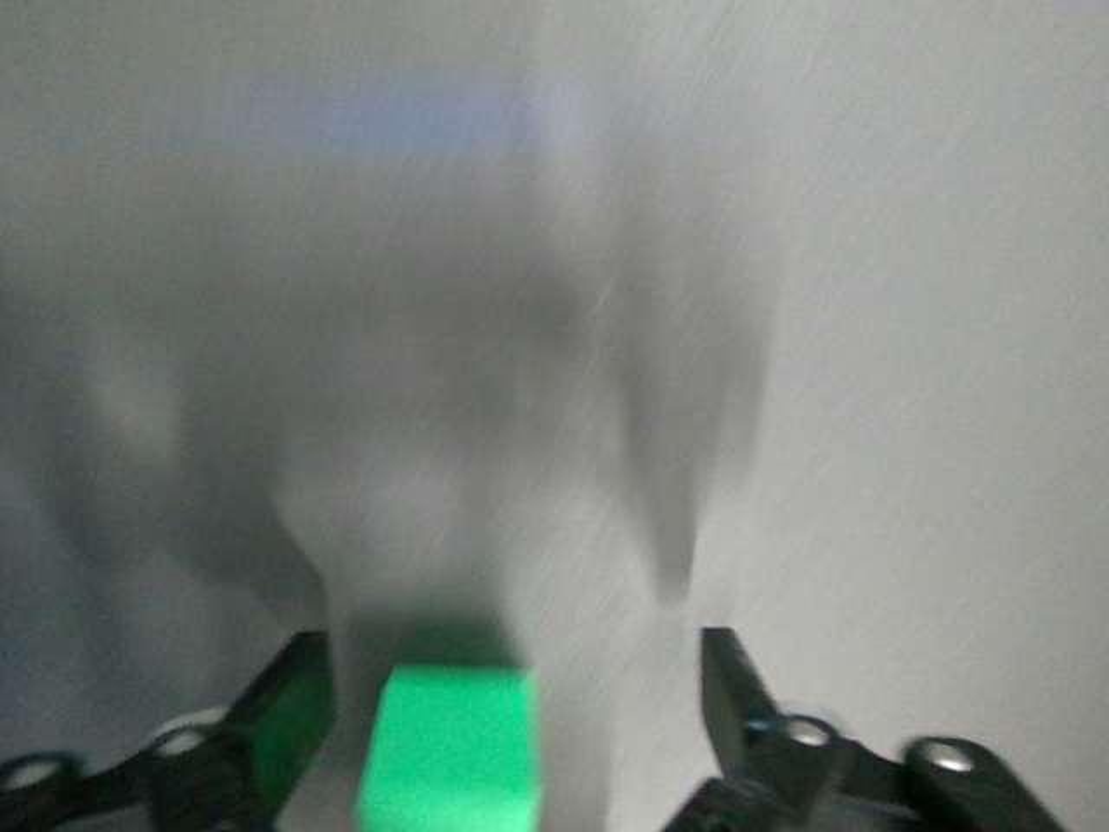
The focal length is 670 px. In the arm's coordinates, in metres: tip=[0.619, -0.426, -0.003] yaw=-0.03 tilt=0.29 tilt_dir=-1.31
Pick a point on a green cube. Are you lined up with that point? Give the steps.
Green cube: pixel (451, 746)
Where the gripper would land: (517, 677)
Error right in the image ~ -0.014 m
Error up in the image ~ 0.007 m (measured in the arm's xy plane; from this camera angle, the point appears below the landing spot)
Image right, in the arm's axes = (cos(yaw), sin(yaw)) = (cos(-0.03), sin(-0.03)) = (1.000, -0.030)
Image up, in the arm's axes = (-sin(yaw), cos(yaw)) = (0.030, 1.000)
Move = error right * image right + error up * image up = -0.014 * (1.000, -0.030) + 0.007 * (0.030, 1.000) = (-0.014, 0.007) m
Target = tip + move = (0.619, -0.426) + (-0.014, 0.007) = (0.605, -0.419) m
Length of the move = sqrt((-0.014)**2 + 0.007**2) = 0.016 m
Lined up (within 0.02 m)? 0.016 < 0.02, so yes
